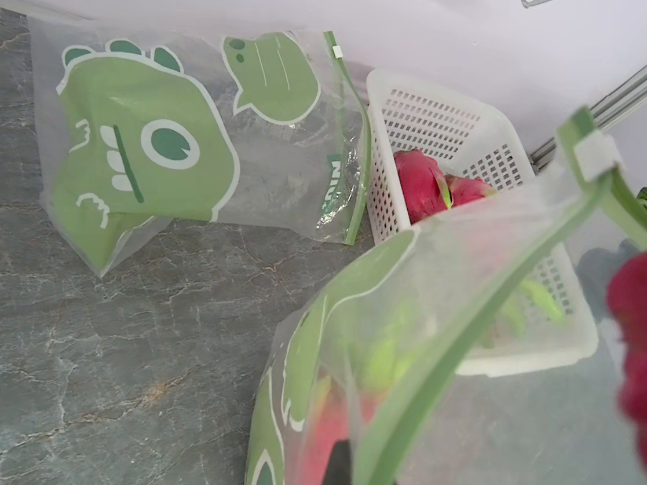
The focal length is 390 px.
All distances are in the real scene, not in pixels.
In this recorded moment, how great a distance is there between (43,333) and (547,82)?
0.770m

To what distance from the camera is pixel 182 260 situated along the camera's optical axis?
385 millimetres

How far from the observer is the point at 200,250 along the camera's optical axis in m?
0.397

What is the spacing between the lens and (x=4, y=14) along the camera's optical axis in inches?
16.22

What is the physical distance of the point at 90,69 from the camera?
0.306m

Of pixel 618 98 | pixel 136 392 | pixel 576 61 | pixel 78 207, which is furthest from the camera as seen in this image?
pixel 618 98

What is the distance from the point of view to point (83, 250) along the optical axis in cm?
29.4

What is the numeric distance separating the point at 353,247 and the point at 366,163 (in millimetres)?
98

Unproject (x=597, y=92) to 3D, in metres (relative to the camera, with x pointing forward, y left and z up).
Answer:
(0.692, -0.510, 0.260)

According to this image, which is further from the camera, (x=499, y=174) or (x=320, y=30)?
(x=499, y=174)

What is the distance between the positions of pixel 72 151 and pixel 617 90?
84.5 cm

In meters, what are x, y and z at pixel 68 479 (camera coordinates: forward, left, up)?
(0.287, 0.177, -0.156)

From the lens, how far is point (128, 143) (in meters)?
0.304

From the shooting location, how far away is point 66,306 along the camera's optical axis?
329 millimetres

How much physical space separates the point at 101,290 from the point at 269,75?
0.774 ft

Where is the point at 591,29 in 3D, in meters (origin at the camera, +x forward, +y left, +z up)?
(0.568, -0.409, 0.305)

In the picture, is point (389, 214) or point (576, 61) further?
point (576, 61)

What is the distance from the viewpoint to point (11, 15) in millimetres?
414

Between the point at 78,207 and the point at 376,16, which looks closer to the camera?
the point at 78,207

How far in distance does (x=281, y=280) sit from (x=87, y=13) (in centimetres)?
37.0

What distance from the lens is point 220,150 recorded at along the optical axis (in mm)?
343

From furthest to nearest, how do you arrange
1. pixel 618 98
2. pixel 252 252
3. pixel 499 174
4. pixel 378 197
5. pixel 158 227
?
pixel 618 98, pixel 499 174, pixel 378 197, pixel 252 252, pixel 158 227

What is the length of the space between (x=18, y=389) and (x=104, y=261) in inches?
3.99
